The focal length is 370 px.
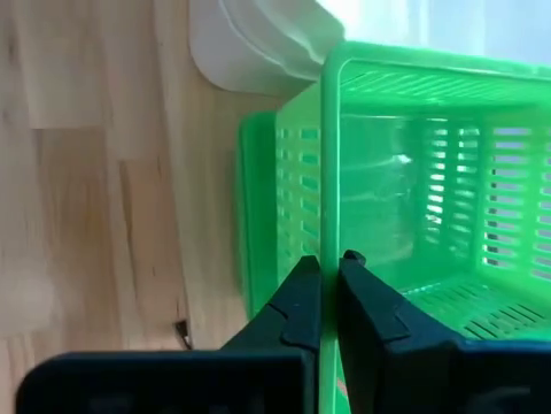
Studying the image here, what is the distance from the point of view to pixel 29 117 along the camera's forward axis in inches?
8.55

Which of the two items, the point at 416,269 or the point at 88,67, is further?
the point at 416,269

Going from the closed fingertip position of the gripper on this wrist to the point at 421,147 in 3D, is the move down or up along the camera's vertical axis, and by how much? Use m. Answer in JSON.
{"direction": "up", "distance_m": 0.060}

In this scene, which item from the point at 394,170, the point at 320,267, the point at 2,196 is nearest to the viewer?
the point at 320,267

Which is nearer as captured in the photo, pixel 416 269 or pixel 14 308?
pixel 14 308

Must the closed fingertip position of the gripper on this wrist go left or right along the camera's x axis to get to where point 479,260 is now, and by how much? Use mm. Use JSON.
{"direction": "right", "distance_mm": 123}

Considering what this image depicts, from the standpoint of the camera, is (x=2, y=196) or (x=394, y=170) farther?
(x=394, y=170)

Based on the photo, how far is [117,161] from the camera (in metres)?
0.24

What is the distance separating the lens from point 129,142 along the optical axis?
9.47 inches

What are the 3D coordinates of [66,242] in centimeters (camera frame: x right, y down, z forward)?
(-12.6, 2.1, 22.9)

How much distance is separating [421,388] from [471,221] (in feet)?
0.76

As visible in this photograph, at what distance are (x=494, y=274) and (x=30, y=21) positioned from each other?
12.57 inches

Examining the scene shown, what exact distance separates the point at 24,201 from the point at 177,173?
0.09 meters

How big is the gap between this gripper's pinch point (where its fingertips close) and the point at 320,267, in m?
0.01

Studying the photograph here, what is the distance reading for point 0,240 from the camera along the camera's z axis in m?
0.21

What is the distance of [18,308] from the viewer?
0.22 m

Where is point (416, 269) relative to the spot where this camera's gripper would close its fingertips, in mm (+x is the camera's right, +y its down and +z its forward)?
(83, 24, 146)

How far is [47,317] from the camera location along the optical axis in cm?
22.7

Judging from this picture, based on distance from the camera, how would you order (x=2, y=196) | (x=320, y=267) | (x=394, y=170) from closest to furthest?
(x=320, y=267) < (x=2, y=196) < (x=394, y=170)

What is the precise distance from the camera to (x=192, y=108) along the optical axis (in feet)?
0.84

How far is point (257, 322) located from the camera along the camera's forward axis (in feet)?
0.22

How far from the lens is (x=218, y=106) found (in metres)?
0.26

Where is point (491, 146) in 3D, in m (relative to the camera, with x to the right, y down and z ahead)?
(0.141, -0.039, 0.236)

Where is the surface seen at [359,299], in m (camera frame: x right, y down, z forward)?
(0.017, 0.019, 0.076)

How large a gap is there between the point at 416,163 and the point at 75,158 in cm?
22.0

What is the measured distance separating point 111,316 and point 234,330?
0.09 m

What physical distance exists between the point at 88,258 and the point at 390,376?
223 mm
